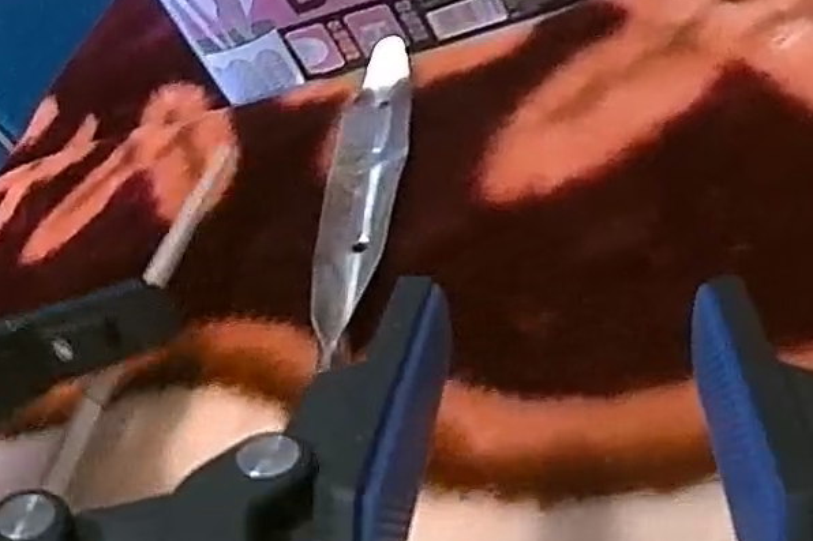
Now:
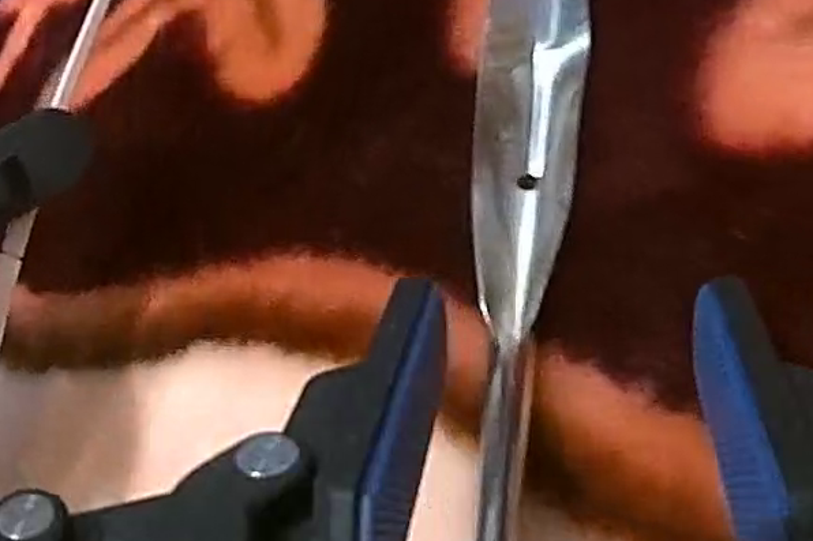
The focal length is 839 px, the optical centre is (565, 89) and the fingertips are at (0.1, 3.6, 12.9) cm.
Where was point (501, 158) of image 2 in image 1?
[340, 235]
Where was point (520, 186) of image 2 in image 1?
[352, 251]
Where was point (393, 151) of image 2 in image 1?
[270, 243]
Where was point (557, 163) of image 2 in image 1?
[377, 233]
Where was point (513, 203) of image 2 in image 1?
[347, 263]
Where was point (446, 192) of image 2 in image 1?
[303, 263]
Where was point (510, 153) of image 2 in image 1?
[347, 231]
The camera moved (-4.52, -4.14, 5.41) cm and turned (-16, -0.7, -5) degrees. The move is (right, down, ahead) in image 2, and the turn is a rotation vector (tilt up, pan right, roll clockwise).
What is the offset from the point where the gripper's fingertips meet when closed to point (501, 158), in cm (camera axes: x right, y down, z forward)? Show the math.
In image 1: (340, 235)
Lens distortion: small
Corrected for the turn = (340, 235) rotated by (16, 0.7, 5) degrees = (351, -20)
Shift in y = -20 - 158 = -178 px
Pixels from centre = -20 - 89 = -109 px
Depth = (focal length · move down - pixels from centre · move ahead) / shift = (839 · (-4.14) - (-109) · 5.41) / (-178) = (-3473.46 - (-589.69)) / (-178) = -2883.77 / (-178) = 16.2 cm
Right of the camera = (x - centre x) · depth / focal length = (501 - 565) · 16.2 / 839 = -1.2 cm
Down from the camera = (y - centre y) · depth / focal length = (158 - 89) · 16.2 / 839 = 1.3 cm
Offset = (right, down, depth) - fingertips = (-1.2, 1.3, 16.2) - (0.1, 3.6, 12.9) = (-1.3, -2.3, 3.3) cm
If I closed now, would that point be between the fingertips? no
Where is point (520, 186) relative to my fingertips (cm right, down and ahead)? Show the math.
In image 1: (352, 251)
Lens distortion: small
Corrected for the turn = (352, 251) rotated by (16, 0.7, 5) degrees = (362, -4)
Shift in y = -4 - 186 = -190 px
Pixels from centre = -4 - 89 = -93 px
Depth = (focal length · move down - pixels from centre · move ahead) / shift = (839 · (-4.14) - (-93) · 5.41) / (-190) = (-3473.46 - (-503.13)) / (-190) = -2970.33 / (-190) = 15.6 cm
Right of the camera = (x - centre x) · depth / focal length = (520 - 565) · 15.6 / 839 = -0.8 cm
Down from the camera = (y - centre y) · depth / focal length = (186 - 89) · 15.6 / 839 = 1.8 cm
Offset = (right, down, depth) - fingertips = (-0.8, 1.8, 15.6) - (0.1, 3.6, 12.9) = (-0.9, -1.8, 2.7) cm
If I closed now, would that point be between the fingertips? no
